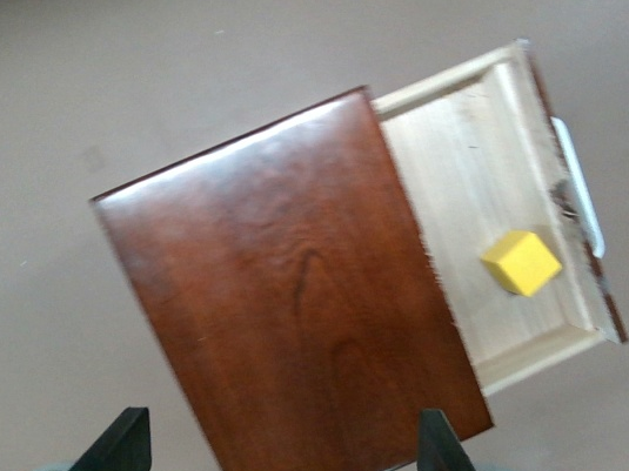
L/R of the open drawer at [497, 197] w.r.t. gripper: right
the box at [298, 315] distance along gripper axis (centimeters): 24
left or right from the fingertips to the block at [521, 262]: right
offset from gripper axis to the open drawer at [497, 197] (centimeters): right by 21 and up by 9
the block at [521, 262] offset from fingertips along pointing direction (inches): 12
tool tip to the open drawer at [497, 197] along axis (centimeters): 35
